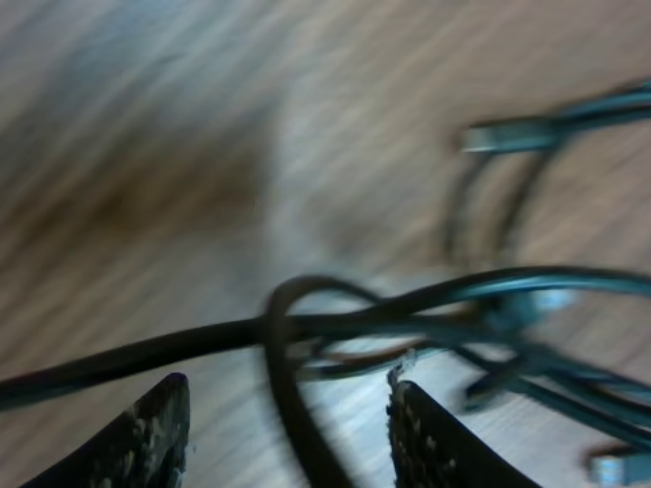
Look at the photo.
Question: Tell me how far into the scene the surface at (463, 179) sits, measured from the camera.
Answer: About 0.156 metres

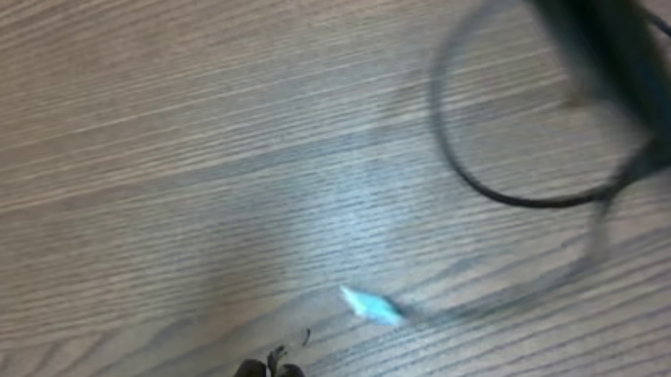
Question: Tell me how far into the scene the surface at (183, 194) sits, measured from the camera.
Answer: About 0.332 metres

